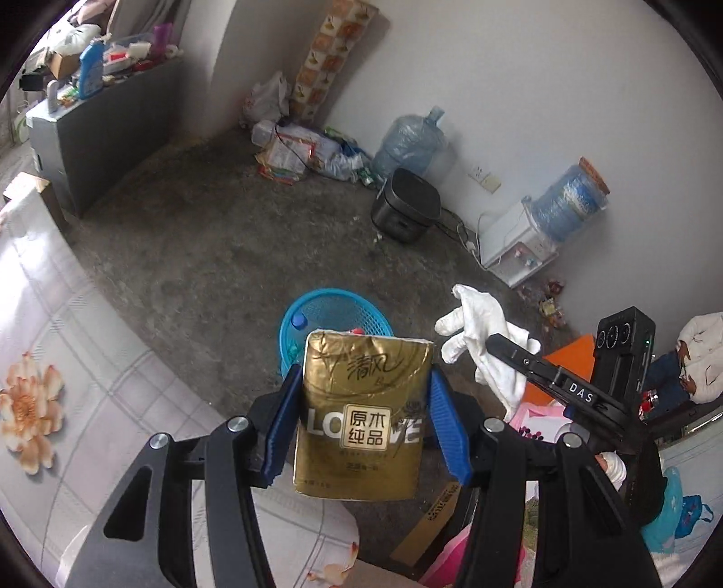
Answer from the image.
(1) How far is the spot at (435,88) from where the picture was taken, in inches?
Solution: Roughly 38.5 in from the viewpoint.
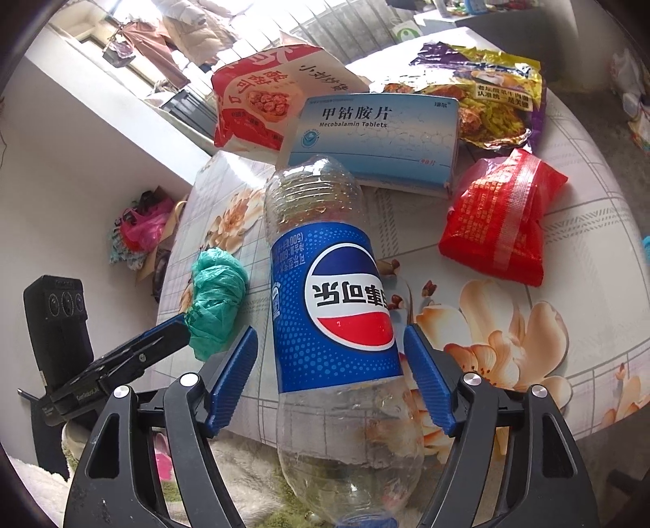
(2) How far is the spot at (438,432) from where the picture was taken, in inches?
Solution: Roughly 4.1 in from the viewpoint.
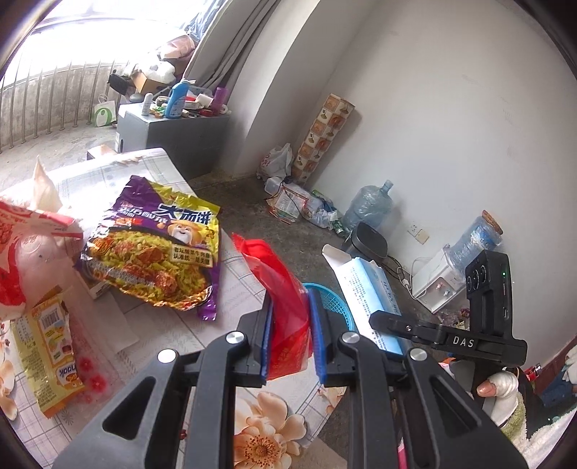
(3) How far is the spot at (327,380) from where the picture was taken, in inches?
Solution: Roughly 2.5 in from the viewpoint.
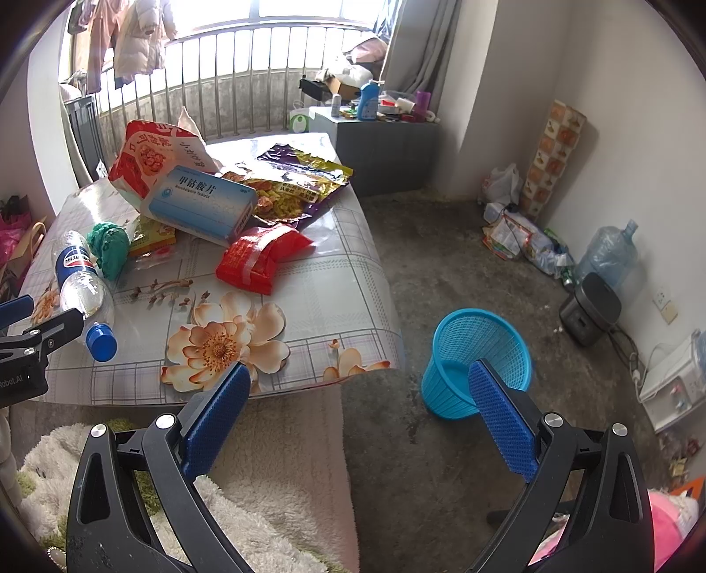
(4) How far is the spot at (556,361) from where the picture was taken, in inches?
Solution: Roughly 31.1 in from the viewpoint.
